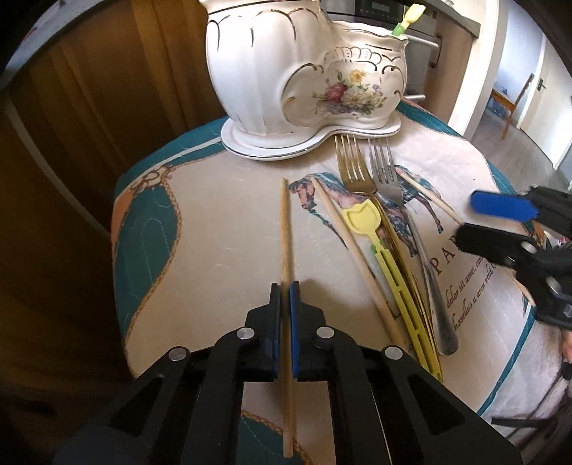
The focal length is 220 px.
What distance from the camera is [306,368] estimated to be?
0.211 ft

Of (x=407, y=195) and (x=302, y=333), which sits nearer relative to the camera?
(x=302, y=333)

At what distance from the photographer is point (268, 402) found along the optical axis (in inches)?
3.73

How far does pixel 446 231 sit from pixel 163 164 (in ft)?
0.873

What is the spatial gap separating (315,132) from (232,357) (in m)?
0.171

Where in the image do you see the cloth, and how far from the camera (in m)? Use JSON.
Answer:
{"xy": [222, 222], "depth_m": 0.156}

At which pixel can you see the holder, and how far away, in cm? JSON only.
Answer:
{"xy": [307, 72], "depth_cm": 10.9}

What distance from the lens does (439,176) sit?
17.4 cm

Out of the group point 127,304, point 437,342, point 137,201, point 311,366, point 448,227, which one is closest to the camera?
point 311,366

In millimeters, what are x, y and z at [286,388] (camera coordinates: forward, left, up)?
(99, 0, -83)

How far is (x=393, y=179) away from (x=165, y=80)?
0.362 meters

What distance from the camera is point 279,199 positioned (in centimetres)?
16.5

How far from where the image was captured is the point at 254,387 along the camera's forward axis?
100 millimetres

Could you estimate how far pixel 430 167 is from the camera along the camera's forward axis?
18.0 centimetres

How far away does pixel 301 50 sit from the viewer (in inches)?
3.77

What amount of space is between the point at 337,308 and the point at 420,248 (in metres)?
0.077

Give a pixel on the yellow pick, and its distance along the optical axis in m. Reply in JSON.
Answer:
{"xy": [378, 243], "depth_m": 0.135}

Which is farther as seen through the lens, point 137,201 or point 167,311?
point 137,201

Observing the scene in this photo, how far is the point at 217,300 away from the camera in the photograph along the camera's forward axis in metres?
0.127

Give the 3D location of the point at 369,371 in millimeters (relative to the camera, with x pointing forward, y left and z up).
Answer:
(63, -29, -47)
